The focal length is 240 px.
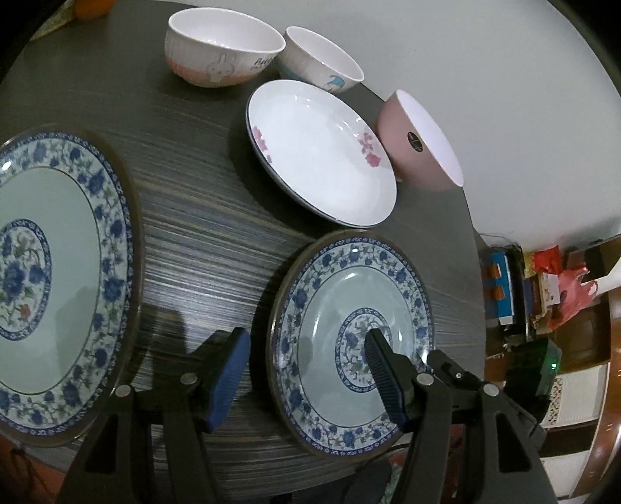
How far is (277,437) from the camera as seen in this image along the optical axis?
0.134m

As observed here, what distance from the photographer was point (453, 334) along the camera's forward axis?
1.025 ft

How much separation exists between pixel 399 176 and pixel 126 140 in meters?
0.292

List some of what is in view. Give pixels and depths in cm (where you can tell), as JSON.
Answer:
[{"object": "smaller blue-patterned plate", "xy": [351, 337], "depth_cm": 18.2}, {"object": "table", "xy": [193, 216], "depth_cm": 14.3}, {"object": "white flowered plate", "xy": [321, 151], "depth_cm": 22.1}, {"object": "large blue-patterned plate", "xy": [51, 287]}]

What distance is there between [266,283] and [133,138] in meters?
0.152

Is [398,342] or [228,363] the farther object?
[398,342]

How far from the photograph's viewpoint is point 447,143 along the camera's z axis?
0.287m

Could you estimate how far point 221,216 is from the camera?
15.5 cm

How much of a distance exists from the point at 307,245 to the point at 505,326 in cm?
114.6

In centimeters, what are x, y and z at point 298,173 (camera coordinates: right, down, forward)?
(-0.8, -7.8, 19.6)

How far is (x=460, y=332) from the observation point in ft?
1.091

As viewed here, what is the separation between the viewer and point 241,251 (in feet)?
0.517

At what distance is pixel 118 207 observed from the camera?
0.320ft

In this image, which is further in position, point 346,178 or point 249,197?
point 346,178

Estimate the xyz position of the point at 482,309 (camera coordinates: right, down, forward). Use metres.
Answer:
(0.408, 0.107, 0.443)

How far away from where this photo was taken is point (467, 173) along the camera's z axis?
54.3 centimetres

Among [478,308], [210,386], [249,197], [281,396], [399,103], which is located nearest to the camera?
[210,386]

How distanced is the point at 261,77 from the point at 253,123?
0.413ft
